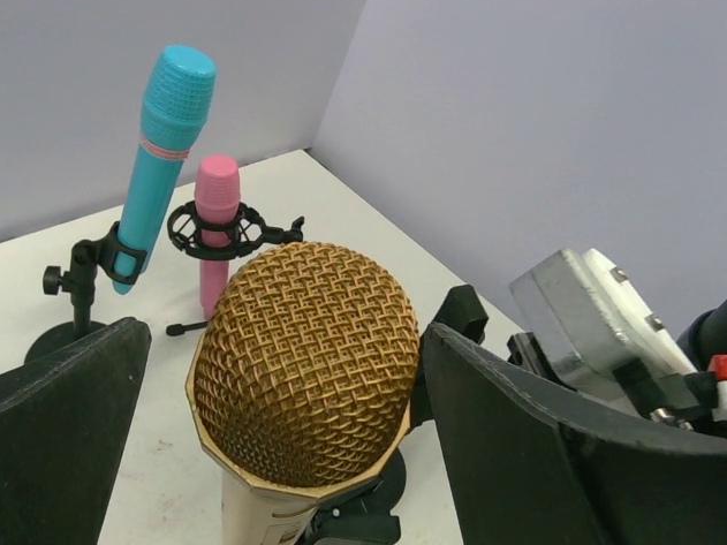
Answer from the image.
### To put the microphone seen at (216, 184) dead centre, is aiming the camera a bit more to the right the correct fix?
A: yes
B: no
B

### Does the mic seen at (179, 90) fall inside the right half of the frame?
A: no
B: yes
A

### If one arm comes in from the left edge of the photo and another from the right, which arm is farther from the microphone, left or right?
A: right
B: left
A

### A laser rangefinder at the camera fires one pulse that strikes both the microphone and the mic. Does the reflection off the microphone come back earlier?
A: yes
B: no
B

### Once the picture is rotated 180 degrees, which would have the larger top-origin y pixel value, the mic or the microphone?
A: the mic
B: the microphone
A

